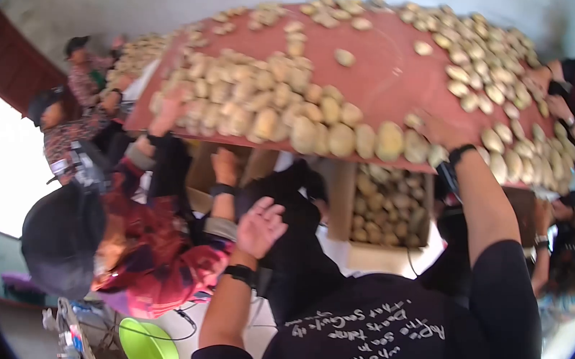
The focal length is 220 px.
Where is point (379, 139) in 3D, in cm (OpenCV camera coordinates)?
(22.9, -9.7, 51.0)

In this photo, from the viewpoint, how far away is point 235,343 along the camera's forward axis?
310mm

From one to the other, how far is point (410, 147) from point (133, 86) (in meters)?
1.442

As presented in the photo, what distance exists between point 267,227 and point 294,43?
0.634m

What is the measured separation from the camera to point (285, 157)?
94.0cm

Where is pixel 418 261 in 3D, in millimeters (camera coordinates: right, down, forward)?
(419, 276, 594)

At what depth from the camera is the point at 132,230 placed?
0.443m

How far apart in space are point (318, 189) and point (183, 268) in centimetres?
60.0

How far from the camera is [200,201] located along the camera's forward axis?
1006 millimetres

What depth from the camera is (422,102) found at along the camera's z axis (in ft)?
1.774

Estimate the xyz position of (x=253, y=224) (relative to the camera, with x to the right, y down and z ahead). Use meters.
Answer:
(-0.075, 0.099, 0.480)

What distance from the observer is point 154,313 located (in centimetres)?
33.5

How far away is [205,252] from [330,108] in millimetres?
498

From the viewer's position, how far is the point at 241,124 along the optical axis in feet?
1.873

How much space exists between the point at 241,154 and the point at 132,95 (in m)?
0.762

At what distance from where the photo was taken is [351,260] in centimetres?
69.0

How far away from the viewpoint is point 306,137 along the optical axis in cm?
53.7
